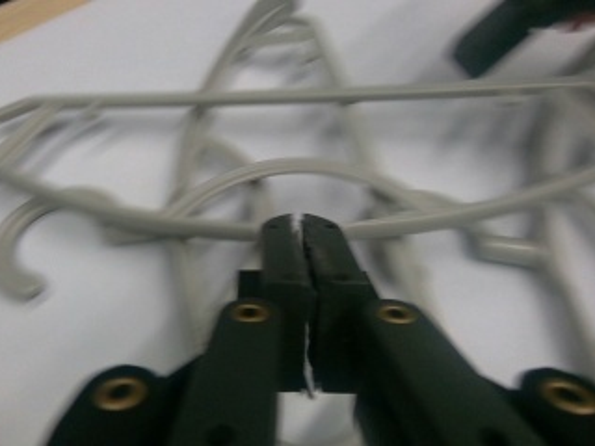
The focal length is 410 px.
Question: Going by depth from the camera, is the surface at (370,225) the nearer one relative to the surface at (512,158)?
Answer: Yes.

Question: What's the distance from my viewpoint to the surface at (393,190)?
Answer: Depth: 21.3 cm.

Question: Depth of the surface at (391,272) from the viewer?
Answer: I'd estimate 20.5 cm.

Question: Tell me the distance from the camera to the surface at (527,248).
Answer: Maybe 21.7 cm.

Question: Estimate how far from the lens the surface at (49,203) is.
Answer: Roughly 20.8 cm.

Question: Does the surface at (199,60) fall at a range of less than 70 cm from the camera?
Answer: Yes.

